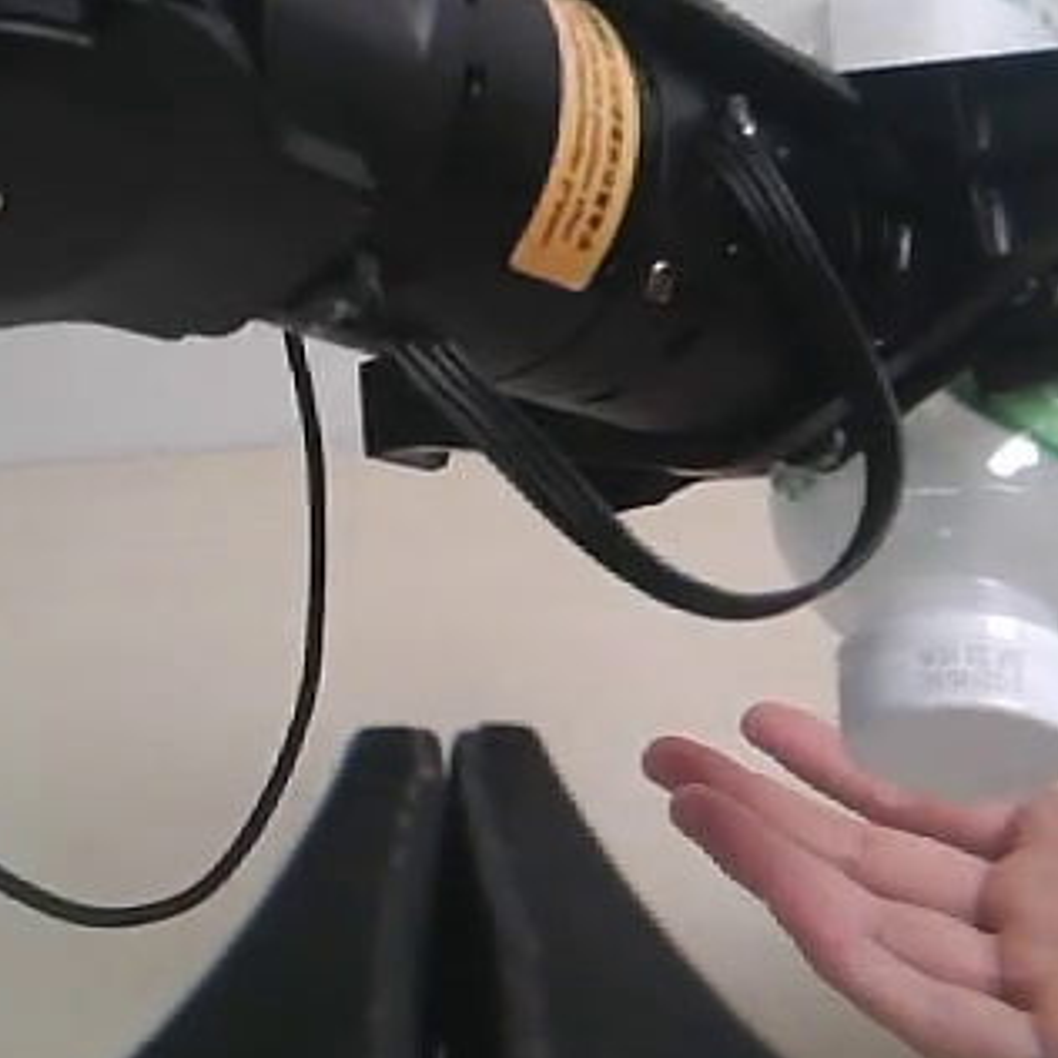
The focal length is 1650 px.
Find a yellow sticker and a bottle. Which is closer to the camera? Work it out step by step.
Yellow sticker: pixel (570, 232), depth ≈ 23.0 cm
Bottle: pixel (959, 661), depth ≈ 28.1 cm
Depths: 23.0 < 28.1
Answer: yellow sticker
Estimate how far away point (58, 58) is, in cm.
17.1
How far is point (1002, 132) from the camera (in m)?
0.25
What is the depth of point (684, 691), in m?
0.60
